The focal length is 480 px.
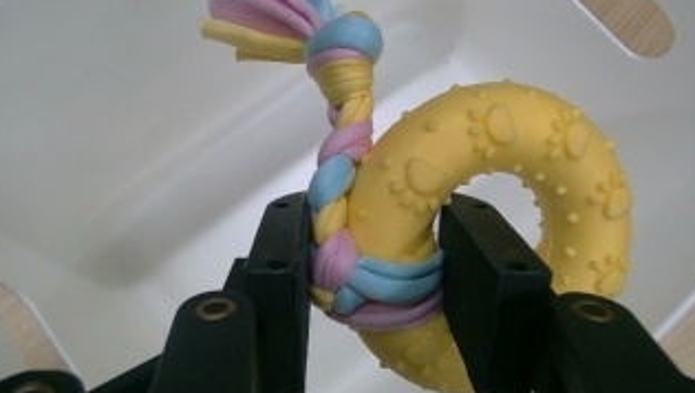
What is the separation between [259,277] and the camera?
7.4 centimetres

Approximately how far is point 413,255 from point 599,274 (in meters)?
0.036

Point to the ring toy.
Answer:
(510,195)

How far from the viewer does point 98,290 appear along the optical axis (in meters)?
0.234

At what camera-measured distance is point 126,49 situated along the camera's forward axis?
0.604 feet

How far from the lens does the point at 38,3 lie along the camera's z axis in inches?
5.48

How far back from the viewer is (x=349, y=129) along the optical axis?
3.87 inches

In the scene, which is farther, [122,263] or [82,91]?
[122,263]

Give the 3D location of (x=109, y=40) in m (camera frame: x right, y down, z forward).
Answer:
(-0.088, -0.057, 0.174)

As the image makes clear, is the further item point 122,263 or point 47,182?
point 122,263

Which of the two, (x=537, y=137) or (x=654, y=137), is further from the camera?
(x=654, y=137)

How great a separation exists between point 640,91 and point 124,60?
0.223 m

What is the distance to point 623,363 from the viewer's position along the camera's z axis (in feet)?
0.199

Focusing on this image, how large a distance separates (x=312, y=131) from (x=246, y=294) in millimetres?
215

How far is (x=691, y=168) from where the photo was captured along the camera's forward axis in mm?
199

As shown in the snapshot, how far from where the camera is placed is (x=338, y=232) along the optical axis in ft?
0.308

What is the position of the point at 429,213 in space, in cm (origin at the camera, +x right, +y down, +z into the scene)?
(1.5, 0.3, 9.2)

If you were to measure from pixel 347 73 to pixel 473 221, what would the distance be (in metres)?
0.039
